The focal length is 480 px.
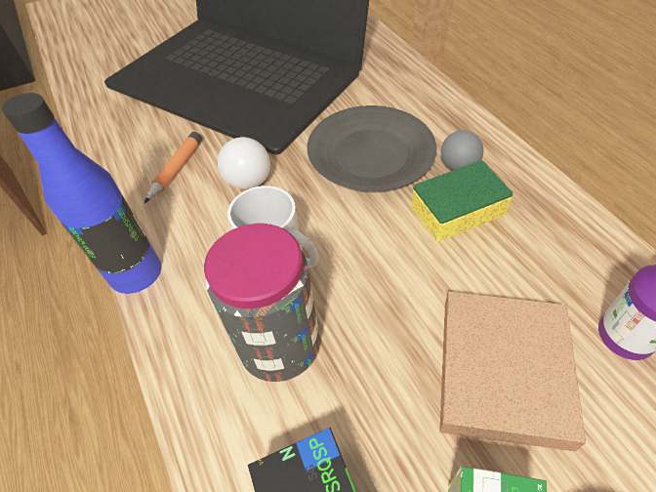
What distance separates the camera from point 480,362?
1.466 ft

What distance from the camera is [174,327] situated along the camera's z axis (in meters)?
0.528

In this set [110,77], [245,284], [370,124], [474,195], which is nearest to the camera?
[245,284]

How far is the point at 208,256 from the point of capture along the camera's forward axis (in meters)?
0.389

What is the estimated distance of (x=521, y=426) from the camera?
0.408m

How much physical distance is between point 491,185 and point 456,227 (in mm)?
70

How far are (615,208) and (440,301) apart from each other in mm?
1285

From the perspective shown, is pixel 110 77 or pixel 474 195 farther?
pixel 110 77

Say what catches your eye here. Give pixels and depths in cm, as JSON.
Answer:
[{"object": "jar", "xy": [265, 300], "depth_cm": 36.5}, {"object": "sponge", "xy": [460, 200], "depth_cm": 56.1}, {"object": "box", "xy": [510, 372], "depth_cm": 43.9}, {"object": "bottle", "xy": [653, 307], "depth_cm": 40.4}]

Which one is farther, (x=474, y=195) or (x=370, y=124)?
(x=370, y=124)

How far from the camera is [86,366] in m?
1.287

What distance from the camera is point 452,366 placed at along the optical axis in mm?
447

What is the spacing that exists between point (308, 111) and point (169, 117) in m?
0.217

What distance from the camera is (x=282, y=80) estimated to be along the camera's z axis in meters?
0.782

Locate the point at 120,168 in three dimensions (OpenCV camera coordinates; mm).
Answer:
(-287, -108, 691)

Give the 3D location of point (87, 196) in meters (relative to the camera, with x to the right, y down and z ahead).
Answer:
(-0.216, -0.044, 0.449)

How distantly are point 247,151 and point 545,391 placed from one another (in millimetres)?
429

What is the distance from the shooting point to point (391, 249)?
1.880 feet
